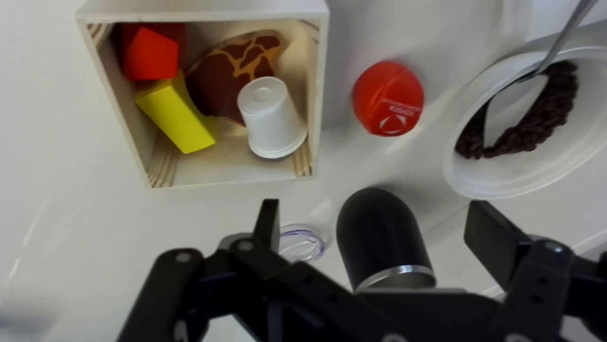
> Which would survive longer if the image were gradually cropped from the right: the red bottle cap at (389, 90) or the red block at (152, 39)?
the red block
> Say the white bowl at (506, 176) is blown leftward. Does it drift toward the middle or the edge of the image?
the middle
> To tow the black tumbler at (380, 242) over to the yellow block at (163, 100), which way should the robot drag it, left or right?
left
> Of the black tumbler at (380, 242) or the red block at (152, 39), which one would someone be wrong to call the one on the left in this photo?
the black tumbler
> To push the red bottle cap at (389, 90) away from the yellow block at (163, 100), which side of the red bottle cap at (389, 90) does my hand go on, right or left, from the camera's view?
left
